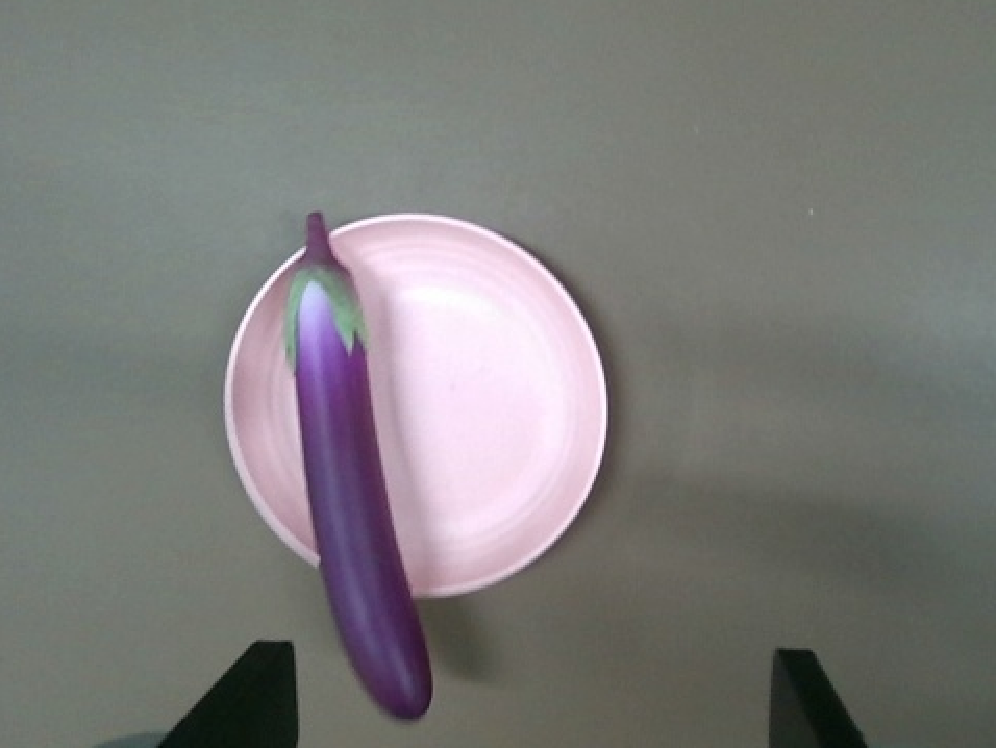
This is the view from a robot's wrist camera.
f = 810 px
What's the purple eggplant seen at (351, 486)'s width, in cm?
3.6 cm.
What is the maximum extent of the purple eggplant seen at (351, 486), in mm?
230 mm.
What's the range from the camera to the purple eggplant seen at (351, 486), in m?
0.388 m.
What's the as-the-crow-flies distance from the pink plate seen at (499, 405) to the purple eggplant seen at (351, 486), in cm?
8.8 cm.
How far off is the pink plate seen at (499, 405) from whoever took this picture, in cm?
43.0 cm.
